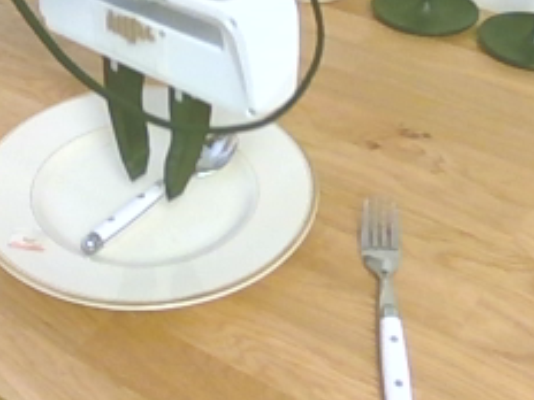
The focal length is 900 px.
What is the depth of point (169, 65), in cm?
55.8
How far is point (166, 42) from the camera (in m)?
0.551
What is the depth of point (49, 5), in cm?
62.0
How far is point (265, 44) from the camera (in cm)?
50.1
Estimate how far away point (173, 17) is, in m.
0.541
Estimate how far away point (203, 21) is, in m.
0.525
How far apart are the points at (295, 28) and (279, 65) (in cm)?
2.4
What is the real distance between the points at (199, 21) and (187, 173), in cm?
12.8
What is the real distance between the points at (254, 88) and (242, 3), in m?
0.049
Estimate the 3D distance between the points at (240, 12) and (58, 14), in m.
0.173
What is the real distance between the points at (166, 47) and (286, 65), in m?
0.078
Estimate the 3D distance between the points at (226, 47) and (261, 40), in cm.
2.6
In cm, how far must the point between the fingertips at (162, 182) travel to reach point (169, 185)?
2.3
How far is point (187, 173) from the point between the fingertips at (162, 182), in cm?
3.0
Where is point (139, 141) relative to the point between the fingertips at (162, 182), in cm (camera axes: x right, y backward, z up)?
-1.6, 1.5, 2.9
